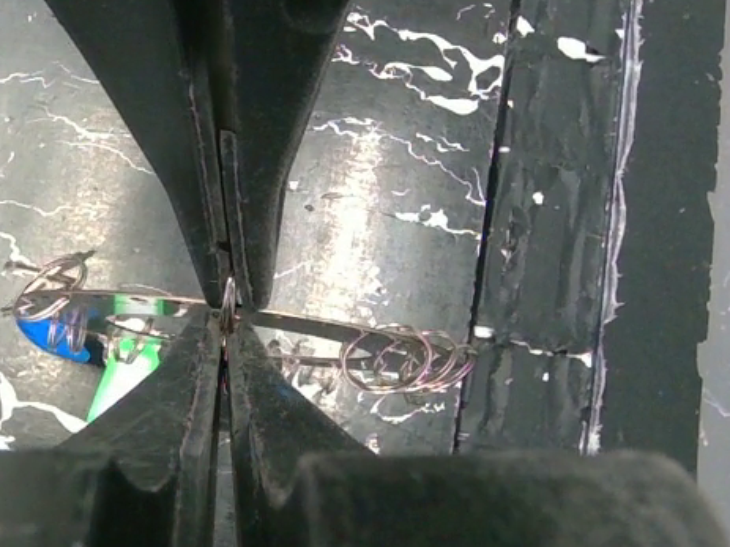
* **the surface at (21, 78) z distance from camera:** 301 millimeters.
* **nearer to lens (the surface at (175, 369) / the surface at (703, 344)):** The surface at (175, 369).
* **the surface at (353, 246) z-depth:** 335 millimeters.
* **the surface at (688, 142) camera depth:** 399 millimeters.
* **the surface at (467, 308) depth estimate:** 346 millimeters.
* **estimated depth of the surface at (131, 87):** 94 millimeters.
